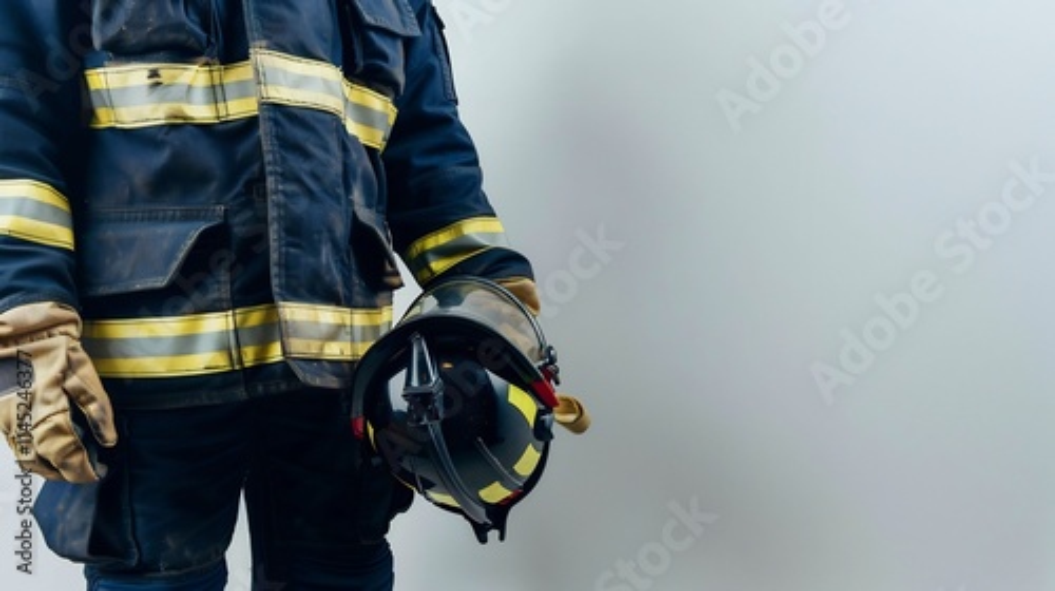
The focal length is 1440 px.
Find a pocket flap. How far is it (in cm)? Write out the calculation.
Pixel: (138, 248)
Edges: (81, 269), (222, 216)
Size in the image = √((222 − 81)² + (269 − 216)²) = 151 px
Actual size ≈ 19.3 cm
Depth = focal length × actual size ÷ size in the image = 1440 × 19.3 ÷ 151 = 184.1 cm
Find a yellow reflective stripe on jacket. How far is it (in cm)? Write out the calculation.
Pixel: (228, 338)
Edges: (87, 351), (389, 326)
Size in the image = √((389 − 87)² + (351 − 326)²) = 303 px
Actual size ≈ 39.3 cm
Depth = focal length × actual size ÷ size in the image = 1440 × 39.3 ÷ 303 = 186.8 cm
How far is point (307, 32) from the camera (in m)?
1.924
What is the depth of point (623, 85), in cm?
254.2
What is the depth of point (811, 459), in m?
2.525
